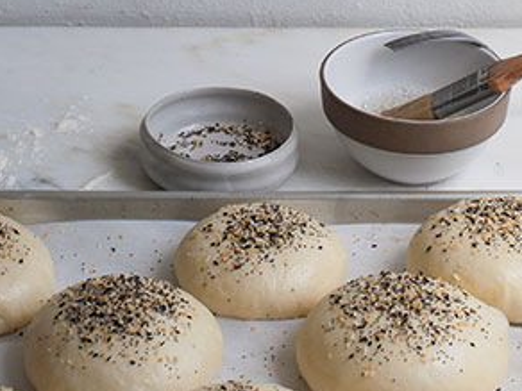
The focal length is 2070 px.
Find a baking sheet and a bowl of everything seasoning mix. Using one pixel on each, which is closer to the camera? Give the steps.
Baking sheet: pixel (249, 349), depth ≈ 108.5 cm
Bowl of everything seasoning mix: pixel (218, 141), depth ≈ 122.2 cm
Compare the depths: 108.5 < 122.2
Closer: baking sheet
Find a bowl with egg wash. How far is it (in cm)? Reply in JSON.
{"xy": [399, 83], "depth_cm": 126.3}
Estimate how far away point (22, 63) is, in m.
1.308
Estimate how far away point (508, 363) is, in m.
1.073
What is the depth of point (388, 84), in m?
1.261
